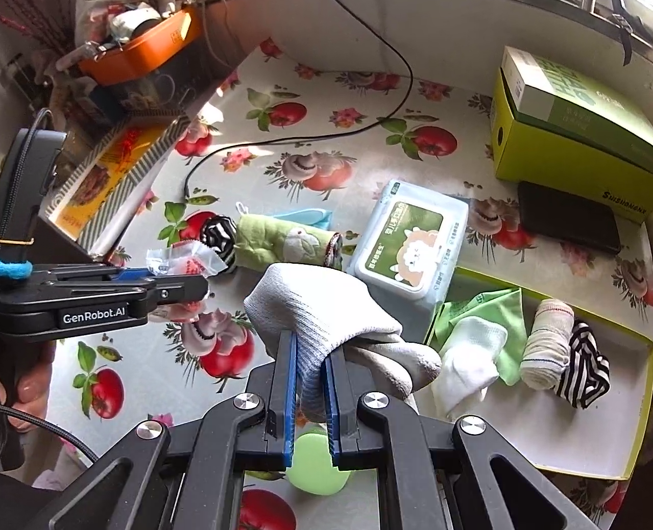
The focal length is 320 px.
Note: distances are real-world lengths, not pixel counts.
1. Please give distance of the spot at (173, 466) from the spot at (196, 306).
The segment joining the spot at (173, 466) and the spot at (196, 306) has a length of 15.3 cm.
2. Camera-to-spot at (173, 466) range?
In camera coordinates, the spot at (173, 466) has a depth of 6.1 cm.
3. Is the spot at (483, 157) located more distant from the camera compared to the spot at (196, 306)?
Yes.
